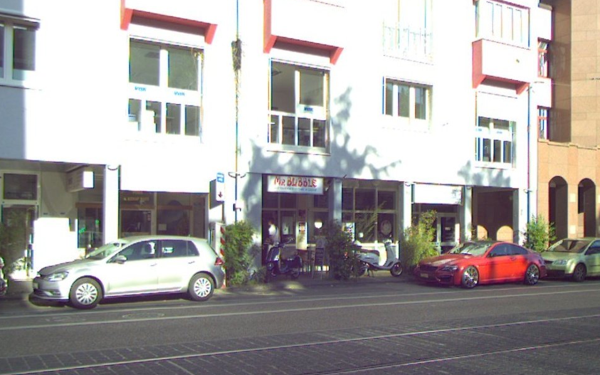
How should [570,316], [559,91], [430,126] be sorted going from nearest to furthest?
[570,316]
[430,126]
[559,91]

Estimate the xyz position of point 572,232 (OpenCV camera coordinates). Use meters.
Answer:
(11.04, 1.76, 25.10)

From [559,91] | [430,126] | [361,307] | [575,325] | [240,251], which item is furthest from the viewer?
[559,91]

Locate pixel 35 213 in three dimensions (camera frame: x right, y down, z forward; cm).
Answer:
(-757, 71, 1754)

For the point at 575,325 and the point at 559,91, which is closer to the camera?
the point at 575,325

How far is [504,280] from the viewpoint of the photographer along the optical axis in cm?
1990

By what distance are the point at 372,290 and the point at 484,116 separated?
1219cm

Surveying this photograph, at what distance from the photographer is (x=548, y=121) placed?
31403mm

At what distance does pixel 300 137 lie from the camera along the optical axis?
21278 millimetres

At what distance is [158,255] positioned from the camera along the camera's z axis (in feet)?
44.8

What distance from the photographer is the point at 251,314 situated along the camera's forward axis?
37.5 ft

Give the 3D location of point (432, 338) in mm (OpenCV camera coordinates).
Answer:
(1766, 1937, 8190)

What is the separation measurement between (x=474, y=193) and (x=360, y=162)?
8.66 m

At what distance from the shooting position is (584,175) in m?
25.8

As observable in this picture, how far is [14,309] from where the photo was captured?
12145mm

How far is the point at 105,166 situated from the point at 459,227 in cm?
1252

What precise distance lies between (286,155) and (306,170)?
797mm

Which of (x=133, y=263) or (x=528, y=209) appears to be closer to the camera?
(x=133, y=263)

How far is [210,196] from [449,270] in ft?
23.8

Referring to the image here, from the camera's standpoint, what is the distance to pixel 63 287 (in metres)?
12.4

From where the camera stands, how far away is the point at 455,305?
1297cm

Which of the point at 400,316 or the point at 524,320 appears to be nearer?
the point at 524,320

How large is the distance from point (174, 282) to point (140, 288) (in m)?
0.79
